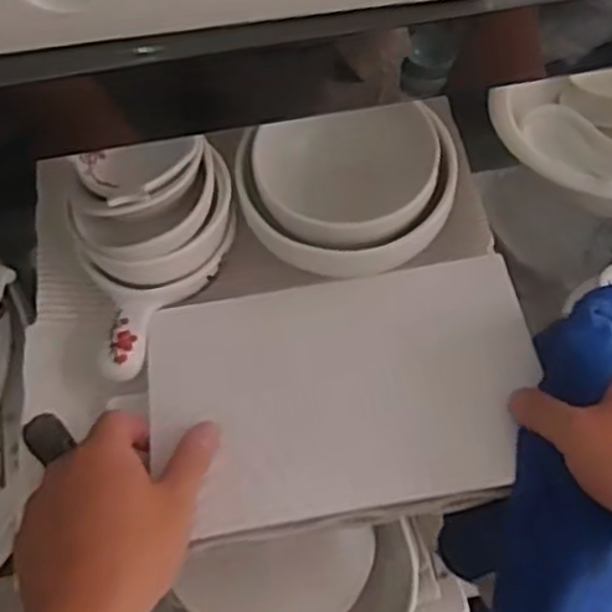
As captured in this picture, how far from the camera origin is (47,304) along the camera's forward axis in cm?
58.4

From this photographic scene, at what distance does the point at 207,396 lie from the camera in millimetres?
526

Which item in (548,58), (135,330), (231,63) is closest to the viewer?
(135,330)

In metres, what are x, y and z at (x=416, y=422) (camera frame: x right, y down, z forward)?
(0.067, 0.068, 0.508)

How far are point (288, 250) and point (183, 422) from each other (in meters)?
0.133

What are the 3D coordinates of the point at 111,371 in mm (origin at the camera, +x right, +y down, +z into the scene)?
(-125, 39, 543)

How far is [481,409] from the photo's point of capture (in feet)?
1.648

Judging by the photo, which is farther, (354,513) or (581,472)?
(354,513)

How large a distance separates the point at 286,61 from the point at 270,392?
15.79 inches

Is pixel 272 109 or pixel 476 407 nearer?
pixel 476 407

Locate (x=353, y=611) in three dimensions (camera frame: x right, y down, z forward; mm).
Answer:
(45, 275, 803)

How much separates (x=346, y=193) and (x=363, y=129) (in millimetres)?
49

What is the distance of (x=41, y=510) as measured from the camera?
1.484ft

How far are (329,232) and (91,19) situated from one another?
0.281m

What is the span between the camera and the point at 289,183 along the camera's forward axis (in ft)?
1.929

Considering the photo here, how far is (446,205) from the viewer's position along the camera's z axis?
55.3cm

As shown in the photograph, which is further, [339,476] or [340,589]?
[340,589]

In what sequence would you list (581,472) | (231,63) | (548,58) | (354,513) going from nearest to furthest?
(581,472), (354,513), (231,63), (548,58)

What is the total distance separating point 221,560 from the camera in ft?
2.538

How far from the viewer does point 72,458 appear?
1.521 feet

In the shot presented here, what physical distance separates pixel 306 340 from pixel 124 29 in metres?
0.289

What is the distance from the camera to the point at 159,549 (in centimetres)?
45.0

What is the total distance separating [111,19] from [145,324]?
29.0cm
